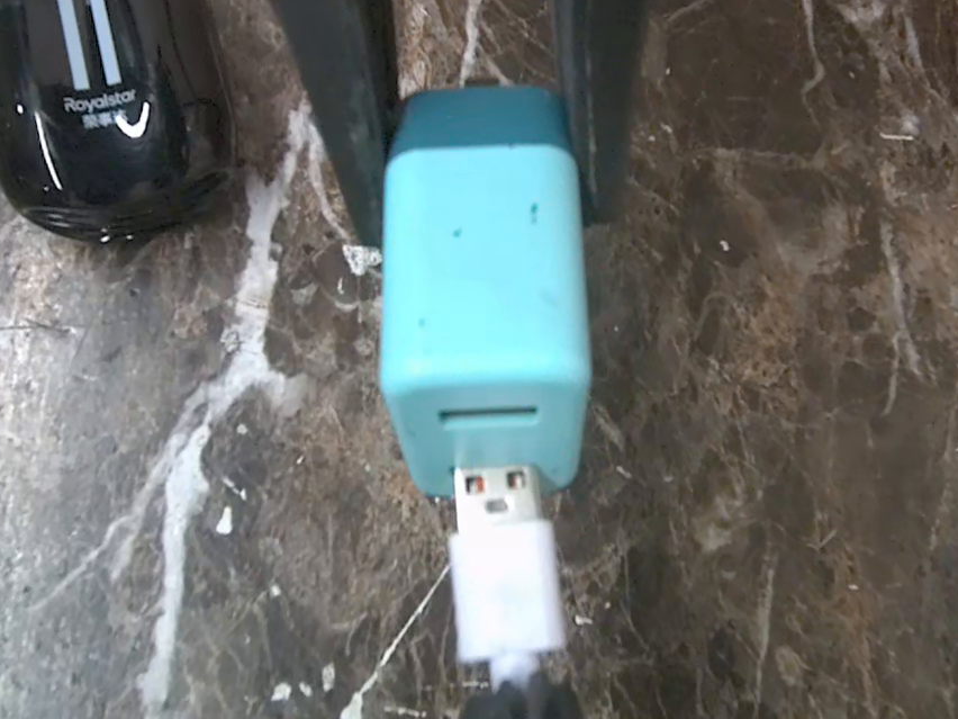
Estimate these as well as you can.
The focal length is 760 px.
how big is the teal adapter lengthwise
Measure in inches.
1.9 in
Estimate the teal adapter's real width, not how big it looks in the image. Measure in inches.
0.9 in
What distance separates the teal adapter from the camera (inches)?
3.5 in
